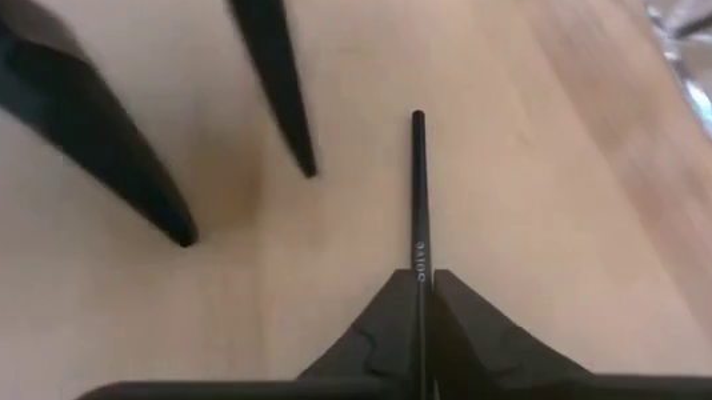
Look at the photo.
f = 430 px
Which lies at the greater depth: the surface at (374, 367) or the surface at (708, 131)?
The surface at (708, 131)
Which lies at the greater depth: the surface at (556, 218) or the surface at (312, 63)?
The surface at (312, 63)
Which lies at the greater depth: the surface at (222, 118) or the surface at (500, 16)?
The surface at (500, 16)
What is the depth value of the surface at (487, 332)? Answer in centimetres.
7.0 centimeters
Could you tell me how far apart the surface at (222, 118) and the surface at (312, 63) really are? Answer in centimetres.
3.1 centimeters
